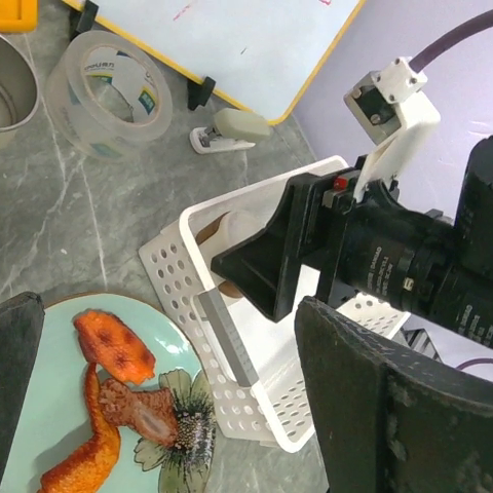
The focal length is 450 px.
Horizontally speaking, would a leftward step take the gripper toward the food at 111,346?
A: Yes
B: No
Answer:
A: Yes
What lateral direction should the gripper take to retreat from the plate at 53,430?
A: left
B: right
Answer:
B: right
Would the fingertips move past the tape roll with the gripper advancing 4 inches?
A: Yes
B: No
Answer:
B: No
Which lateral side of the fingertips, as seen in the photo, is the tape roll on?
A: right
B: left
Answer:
B: left
